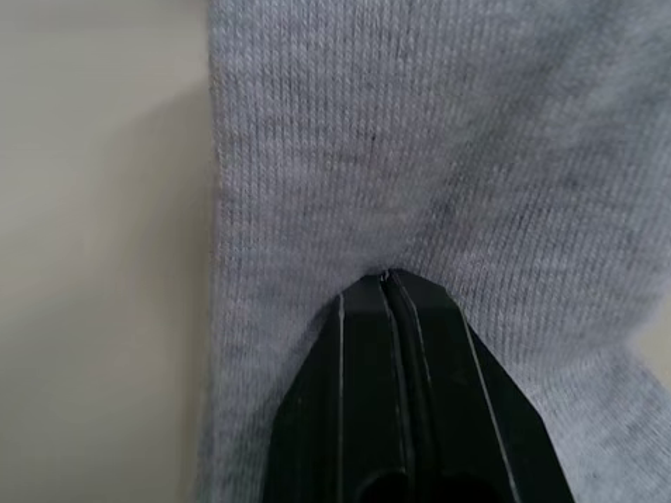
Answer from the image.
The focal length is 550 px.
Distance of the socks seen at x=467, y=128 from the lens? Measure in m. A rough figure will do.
The camera is 0.08 meters from the socks seen at x=467, y=128.

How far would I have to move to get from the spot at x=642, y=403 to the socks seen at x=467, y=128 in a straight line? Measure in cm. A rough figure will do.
Around 6 centimeters, point to point.

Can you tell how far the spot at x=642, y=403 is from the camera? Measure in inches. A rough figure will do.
4 inches from the camera.

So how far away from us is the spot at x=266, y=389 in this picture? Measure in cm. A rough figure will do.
8 centimeters, roughly.

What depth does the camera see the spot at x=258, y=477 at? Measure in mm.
Its depth is about 76 millimeters.

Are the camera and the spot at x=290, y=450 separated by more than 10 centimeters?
No.

